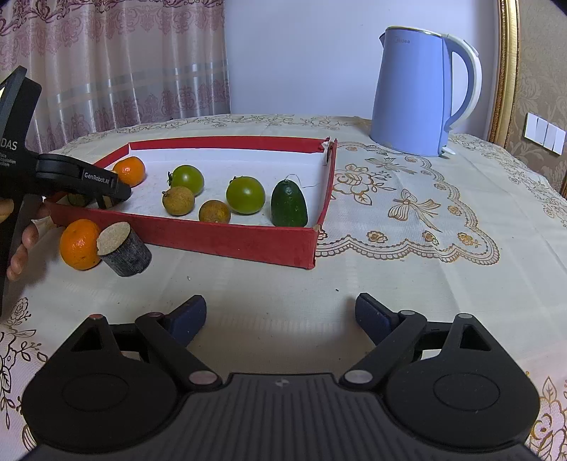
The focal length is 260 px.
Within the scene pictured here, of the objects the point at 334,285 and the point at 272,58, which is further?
the point at 272,58

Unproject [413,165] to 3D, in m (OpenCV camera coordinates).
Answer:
(0.201, -0.106, 0.359)

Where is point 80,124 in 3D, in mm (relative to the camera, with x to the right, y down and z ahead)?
(-763, -422, 726)

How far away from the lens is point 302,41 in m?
0.92

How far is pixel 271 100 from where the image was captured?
1163 millimetres

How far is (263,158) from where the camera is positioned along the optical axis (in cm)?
33.6

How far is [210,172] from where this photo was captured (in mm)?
317

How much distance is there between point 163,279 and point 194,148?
233mm

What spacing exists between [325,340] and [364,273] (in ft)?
0.21

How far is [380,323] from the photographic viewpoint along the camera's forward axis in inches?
4.08

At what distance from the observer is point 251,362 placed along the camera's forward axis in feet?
0.43

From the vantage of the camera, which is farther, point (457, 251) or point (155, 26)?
point (155, 26)

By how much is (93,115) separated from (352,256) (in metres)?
1.06

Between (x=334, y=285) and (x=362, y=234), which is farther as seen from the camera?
(x=362, y=234)

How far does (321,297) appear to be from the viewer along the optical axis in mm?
167

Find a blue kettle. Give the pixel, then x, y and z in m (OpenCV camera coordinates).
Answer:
[418,92], at (0.230, -0.238, 0.353)

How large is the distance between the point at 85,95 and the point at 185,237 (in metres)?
0.98

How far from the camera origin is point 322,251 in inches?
8.05
